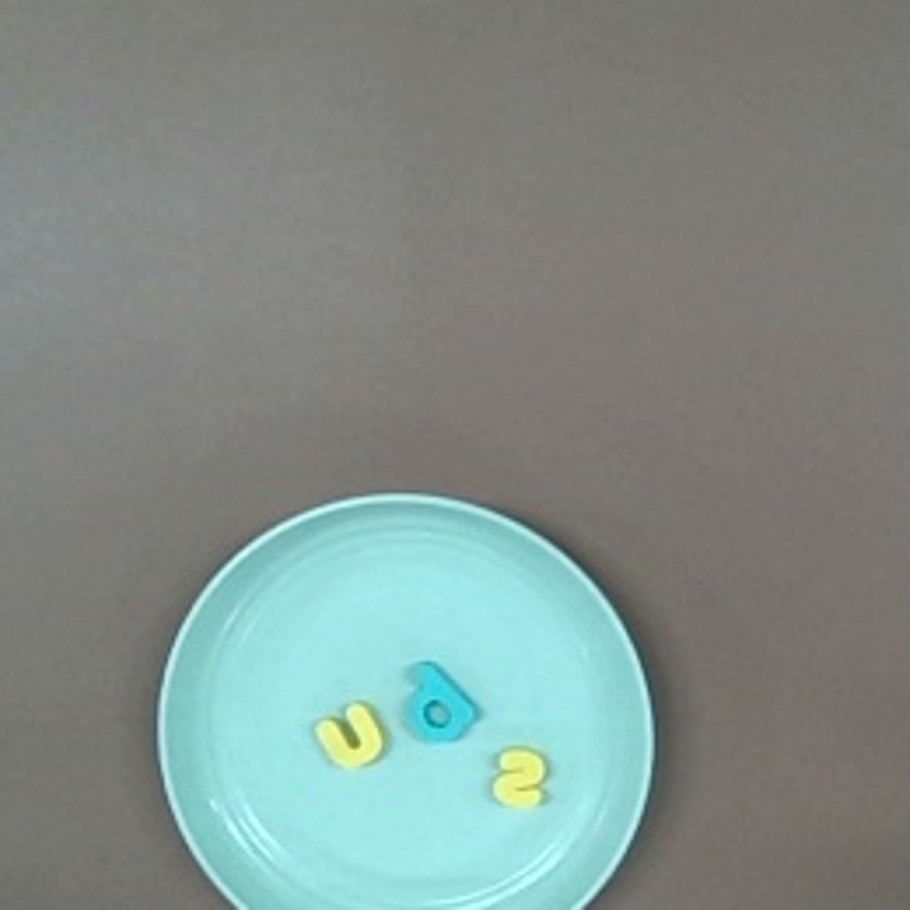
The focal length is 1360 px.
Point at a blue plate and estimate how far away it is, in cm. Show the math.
Position in the image: (404, 862)
Edges: (162, 735), (652, 735)
Span in the image = 652 − 162 = 490 px
Physical span ≈ 19.8 cm
Depth = focal length × physical span / span in the image = 1360 × 19.8 / 490 = 55.0 cm
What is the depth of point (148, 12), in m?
0.53
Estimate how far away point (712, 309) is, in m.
0.54
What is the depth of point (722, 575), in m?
0.56
